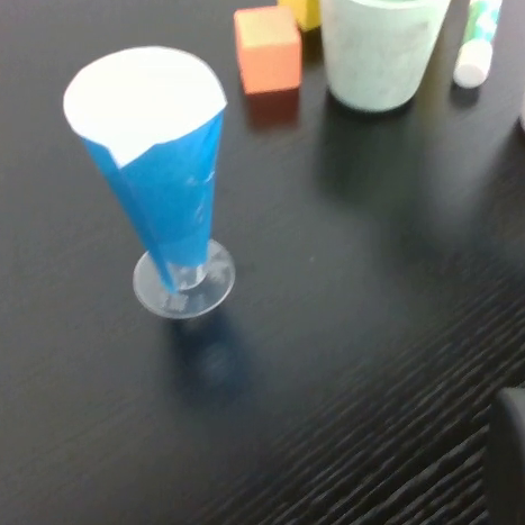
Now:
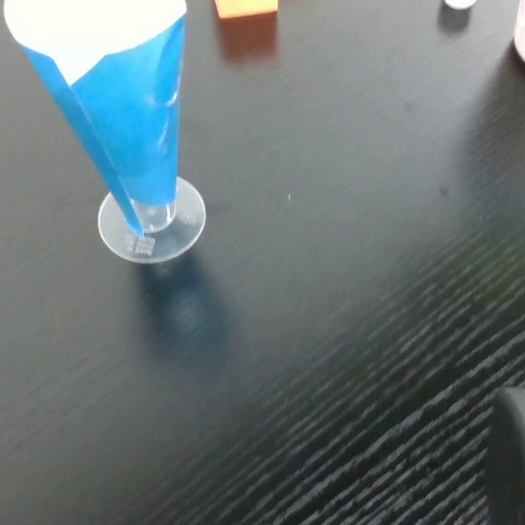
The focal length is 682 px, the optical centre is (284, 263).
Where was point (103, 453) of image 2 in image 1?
[137, 499]
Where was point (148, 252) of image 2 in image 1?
[181, 308]
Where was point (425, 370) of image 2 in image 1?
[441, 425]
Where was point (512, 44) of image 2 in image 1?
[518, 122]
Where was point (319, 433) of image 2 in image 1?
[341, 483]
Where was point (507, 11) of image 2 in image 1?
[513, 91]
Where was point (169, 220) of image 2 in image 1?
[200, 279]
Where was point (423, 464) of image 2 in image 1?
[440, 514]
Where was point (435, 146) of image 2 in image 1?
[448, 214]
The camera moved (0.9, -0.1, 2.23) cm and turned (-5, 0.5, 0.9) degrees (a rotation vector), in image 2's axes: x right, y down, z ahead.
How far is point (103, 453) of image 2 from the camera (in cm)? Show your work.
Match in image 1: (137, 499)
Lens distortion: small
Corrected for the turn = (137, 499) rotated by (5, -0.5, -0.9) degrees = (138, 437)
Disparity in x = 138 - 103 = 35 px
Pixels from centre = 138 - 284 = -146 px
Depth = (focal length * move right - pixels from centre * move ahead) / disparity = (682 * 0.9 - (-146) * 2.23) / 35 = (613.8 - (-325.58)) / 35 = 939.38 / 35 = 26.8 cm
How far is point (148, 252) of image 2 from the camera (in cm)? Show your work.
Match in image 1: (181, 308)
Lens distortion: small
Corrected for the turn = (181, 308) rotated by (5, -0.5, -0.9) degrees = (175, 250)
Disparity in x = 175 - 148 = 27 px
Pixels from centre = 175 - 284 = -109 px
Depth = (focal length * move right - pixels from centre * move ahead) / disparity = (682 * 0.9 - (-109) * 2.23) / 27 = (613.8 - (-243.07)) / 27 = 856.87 / 27 = 31.7 cm
